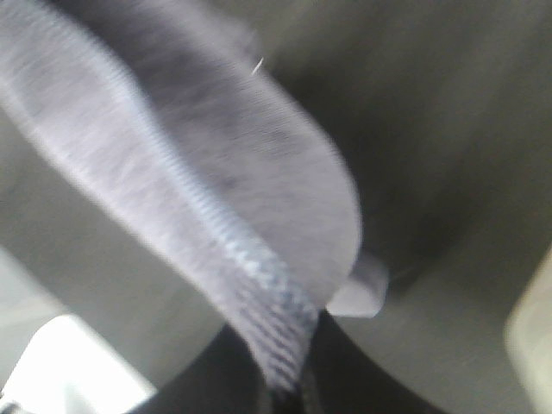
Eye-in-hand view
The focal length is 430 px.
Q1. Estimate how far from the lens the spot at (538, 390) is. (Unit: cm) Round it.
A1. Around 34 cm.

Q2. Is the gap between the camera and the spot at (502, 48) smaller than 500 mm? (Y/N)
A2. Y

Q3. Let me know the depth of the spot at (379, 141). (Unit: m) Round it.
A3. It's about 0.39 m away.

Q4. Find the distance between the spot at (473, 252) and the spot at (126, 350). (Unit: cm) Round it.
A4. About 35 cm.

